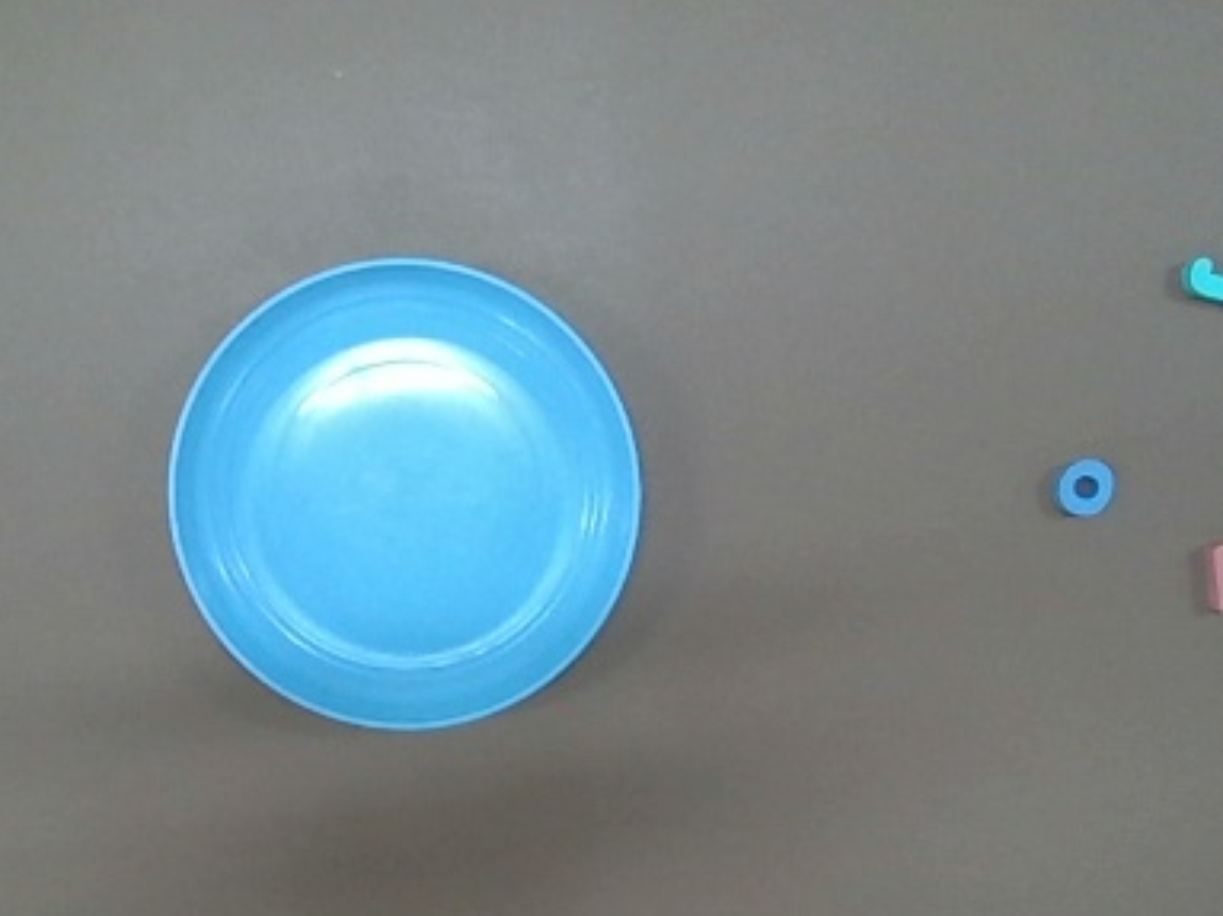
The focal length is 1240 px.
Prompt: Find the true width of the blue plate.
Response: Around 19.7 centimetres.

